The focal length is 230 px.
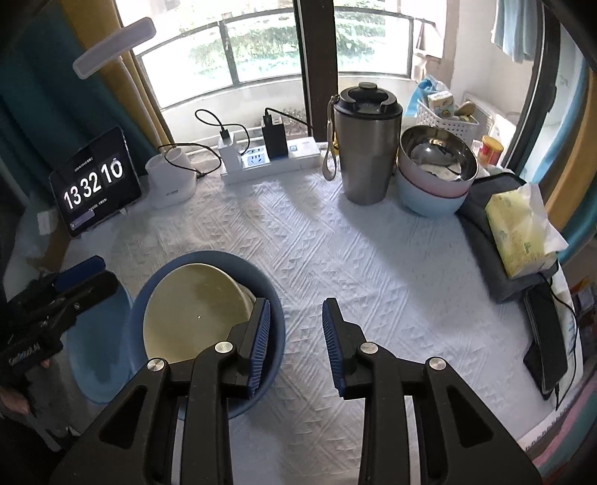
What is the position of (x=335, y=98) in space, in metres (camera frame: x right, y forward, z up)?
(0.050, 0.243, 0.181)

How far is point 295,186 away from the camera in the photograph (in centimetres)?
38.1

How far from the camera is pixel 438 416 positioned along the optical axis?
1.61 inches

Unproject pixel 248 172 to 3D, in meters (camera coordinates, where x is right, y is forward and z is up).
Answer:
(-0.085, 0.395, 0.127)

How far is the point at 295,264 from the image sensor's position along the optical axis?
298mm

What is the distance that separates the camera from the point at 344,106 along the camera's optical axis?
0.230 metres

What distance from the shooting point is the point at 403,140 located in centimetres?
26.7

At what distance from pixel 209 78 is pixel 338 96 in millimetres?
1857

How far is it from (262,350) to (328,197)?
0.995 feet

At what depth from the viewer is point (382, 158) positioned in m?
0.264

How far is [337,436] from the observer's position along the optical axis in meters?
0.172

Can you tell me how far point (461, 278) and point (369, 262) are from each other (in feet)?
0.441

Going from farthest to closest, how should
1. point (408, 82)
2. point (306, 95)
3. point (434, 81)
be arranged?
point (408, 82) > point (306, 95) > point (434, 81)

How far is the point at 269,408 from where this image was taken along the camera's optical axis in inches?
7.82

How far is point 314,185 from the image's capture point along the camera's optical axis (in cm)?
37.7

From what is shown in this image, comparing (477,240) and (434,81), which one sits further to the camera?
(434,81)

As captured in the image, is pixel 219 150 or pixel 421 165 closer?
pixel 421 165

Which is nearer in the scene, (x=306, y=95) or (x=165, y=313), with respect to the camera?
(x=165, y=313)

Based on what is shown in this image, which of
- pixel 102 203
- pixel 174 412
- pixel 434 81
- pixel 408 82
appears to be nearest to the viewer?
pixel 174 412

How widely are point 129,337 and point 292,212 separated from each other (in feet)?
0.916

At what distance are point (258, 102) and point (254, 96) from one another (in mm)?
59

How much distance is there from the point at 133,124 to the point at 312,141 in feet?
1.222

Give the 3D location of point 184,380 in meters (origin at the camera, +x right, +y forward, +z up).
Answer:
(-0.039, 0.063, -0.048)
